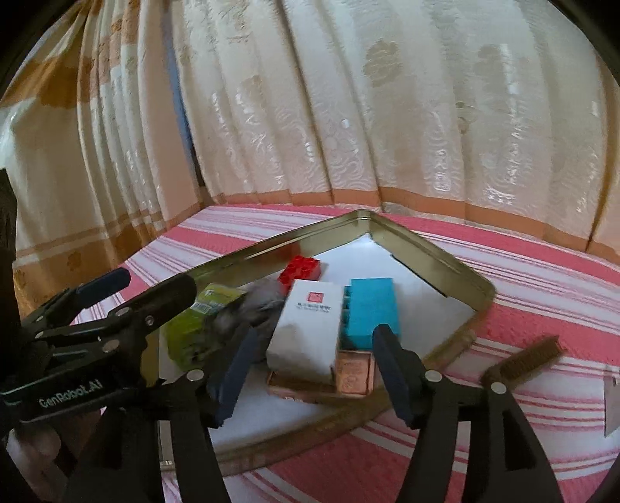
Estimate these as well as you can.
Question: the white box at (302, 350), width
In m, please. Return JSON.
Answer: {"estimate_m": 0.042}

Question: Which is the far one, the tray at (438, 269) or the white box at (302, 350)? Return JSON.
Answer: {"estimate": "tray"}

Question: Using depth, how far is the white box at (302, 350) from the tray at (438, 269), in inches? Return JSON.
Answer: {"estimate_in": 6.0}

